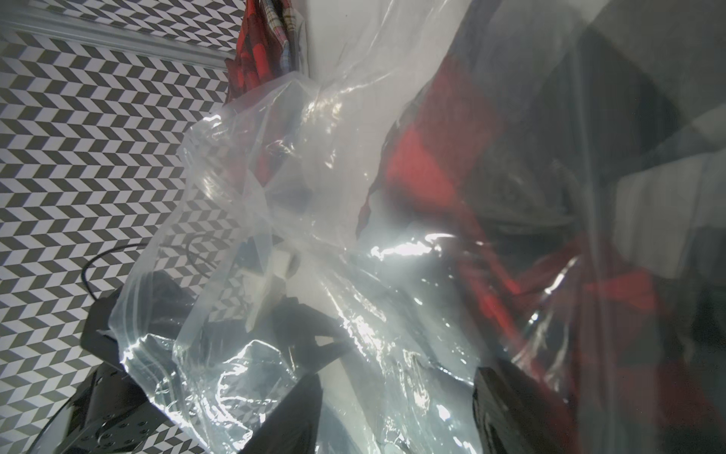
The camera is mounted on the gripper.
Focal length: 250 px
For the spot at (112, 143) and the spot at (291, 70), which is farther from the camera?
the spot at (112, 143)
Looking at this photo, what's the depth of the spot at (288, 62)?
approximately 31.8 centimetres
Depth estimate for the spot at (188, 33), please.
approximately 55.5 centimetres
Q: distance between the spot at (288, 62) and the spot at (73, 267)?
approximately 61.6 centimetres
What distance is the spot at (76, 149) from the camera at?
approximately 51.2 centimetres
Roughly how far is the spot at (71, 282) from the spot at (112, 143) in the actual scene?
approximately 28.2 centimetres
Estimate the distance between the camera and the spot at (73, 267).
approximately 52.7 centimetres
